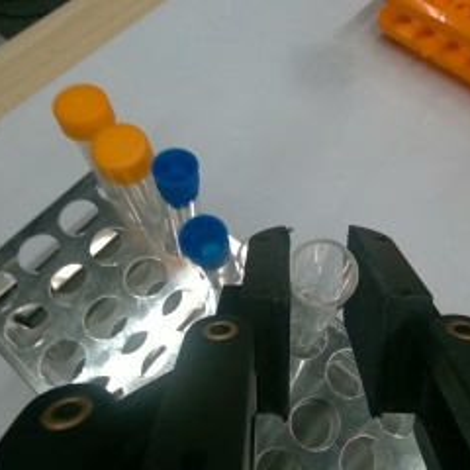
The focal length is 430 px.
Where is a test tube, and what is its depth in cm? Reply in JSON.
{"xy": [204, 234], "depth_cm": 14.2}
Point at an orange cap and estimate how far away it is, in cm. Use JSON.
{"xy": [83, 112], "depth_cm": 16.1}
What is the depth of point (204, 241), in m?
0.142
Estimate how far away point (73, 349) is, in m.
0.178
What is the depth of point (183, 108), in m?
0.323
